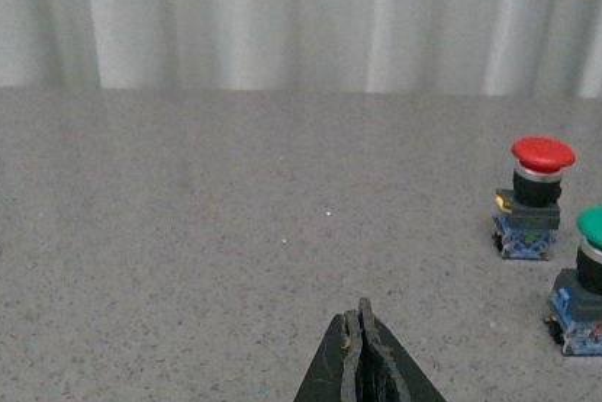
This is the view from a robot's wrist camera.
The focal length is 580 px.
- Find the true width of the red button. Don't use digits.
- Four centimetres.
- Where along the depth axis is the red button, counting from the camera? Don't use digits.
- Thirty-six centimetres.
